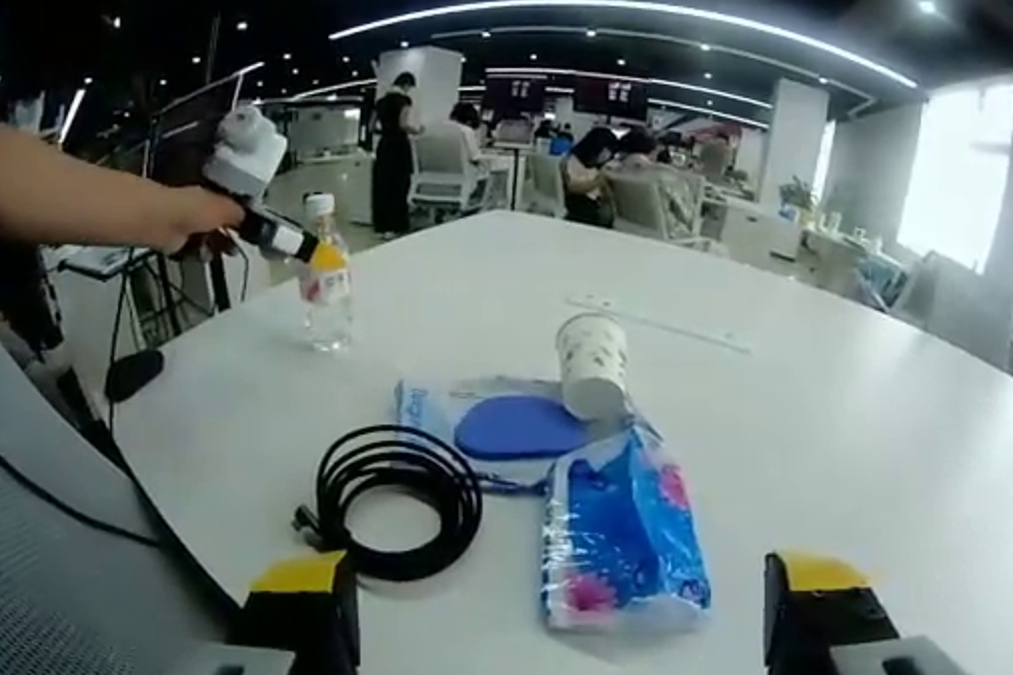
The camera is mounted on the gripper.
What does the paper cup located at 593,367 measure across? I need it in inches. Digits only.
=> 2
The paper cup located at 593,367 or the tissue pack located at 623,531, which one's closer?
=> tissue pack
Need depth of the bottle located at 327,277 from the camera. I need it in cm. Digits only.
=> 39
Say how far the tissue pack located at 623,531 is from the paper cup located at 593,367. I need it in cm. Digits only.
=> 15
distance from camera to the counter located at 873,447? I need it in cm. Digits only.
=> 40
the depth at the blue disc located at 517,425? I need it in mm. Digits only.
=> 358
